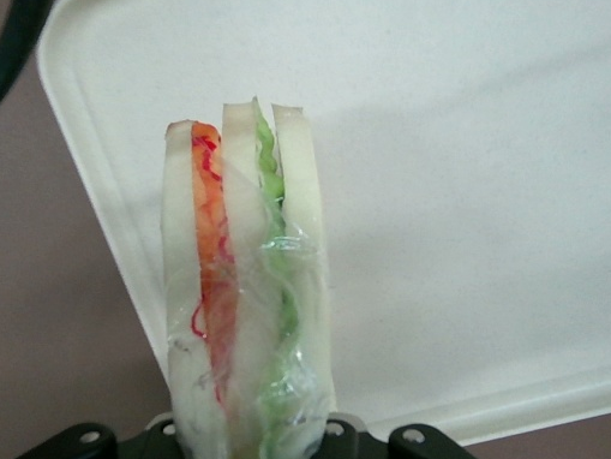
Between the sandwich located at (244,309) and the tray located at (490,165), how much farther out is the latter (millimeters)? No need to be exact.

111

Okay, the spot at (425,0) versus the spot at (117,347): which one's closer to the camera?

spot at (425,0)

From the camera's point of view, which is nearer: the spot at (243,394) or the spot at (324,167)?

spot at (243,394)

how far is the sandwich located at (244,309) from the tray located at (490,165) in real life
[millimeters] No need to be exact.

159

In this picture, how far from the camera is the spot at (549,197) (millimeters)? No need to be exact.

223

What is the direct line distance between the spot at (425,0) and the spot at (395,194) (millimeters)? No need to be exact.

86

